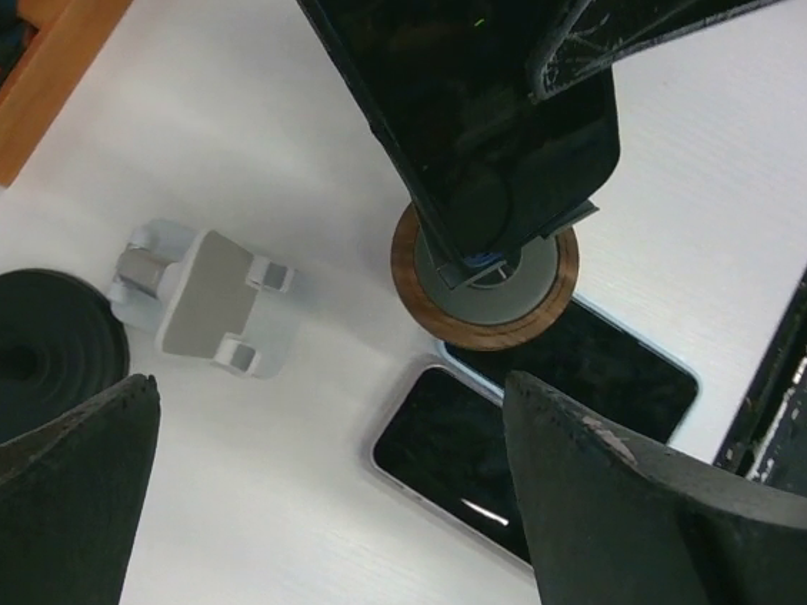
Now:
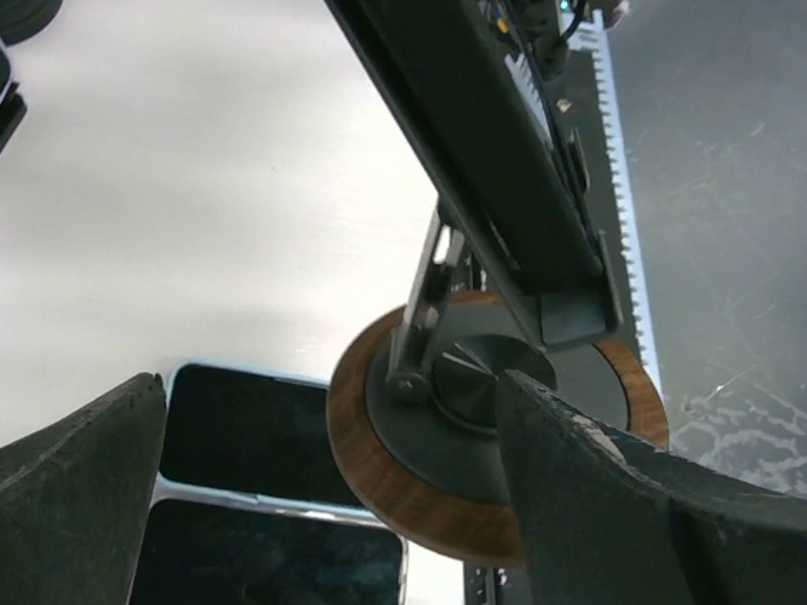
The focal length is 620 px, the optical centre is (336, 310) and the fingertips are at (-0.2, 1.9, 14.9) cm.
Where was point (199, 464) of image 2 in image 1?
[476, 354]
